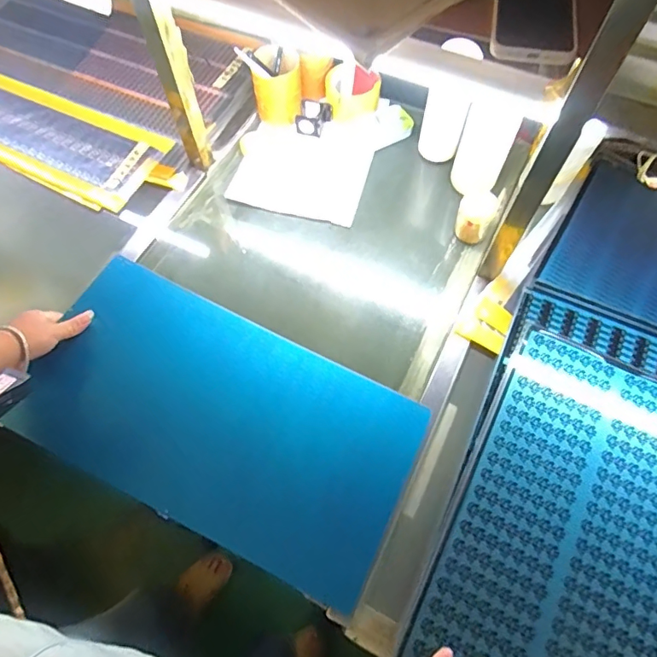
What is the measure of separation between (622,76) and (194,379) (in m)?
0.582

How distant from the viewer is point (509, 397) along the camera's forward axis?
0.632 metres

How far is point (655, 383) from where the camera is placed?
63.7cm

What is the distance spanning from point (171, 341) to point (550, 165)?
0.505 m

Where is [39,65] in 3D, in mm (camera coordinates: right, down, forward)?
(-574, -523, 949)

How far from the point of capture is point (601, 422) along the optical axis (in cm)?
61.6

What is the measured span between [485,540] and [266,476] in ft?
0.914

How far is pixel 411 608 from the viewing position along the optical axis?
0.531m

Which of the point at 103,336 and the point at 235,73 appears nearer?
the point at 103,336

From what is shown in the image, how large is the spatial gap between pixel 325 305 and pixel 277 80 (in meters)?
0.403

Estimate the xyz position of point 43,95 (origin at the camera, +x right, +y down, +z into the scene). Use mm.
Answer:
(-523, -428, 876)

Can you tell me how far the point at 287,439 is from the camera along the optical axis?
641 millimetres

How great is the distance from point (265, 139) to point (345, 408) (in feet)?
1.699

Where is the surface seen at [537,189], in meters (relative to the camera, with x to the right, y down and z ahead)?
(0.238, -0.158, 0.544)

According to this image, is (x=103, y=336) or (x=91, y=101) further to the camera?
(x=91, y=101)

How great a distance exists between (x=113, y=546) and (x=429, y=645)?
0.941 meters

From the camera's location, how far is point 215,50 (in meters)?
0.949

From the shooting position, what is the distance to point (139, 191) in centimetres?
80.1

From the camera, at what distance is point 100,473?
598 mm

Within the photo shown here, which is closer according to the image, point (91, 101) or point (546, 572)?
point (546, 572)

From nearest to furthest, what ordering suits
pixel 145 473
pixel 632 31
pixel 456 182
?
pixel 632 31 → pixel 145 473 → pixel 456 182

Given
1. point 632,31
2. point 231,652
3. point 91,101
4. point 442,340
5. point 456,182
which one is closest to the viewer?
point 632,31

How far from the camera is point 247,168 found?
0.840 m
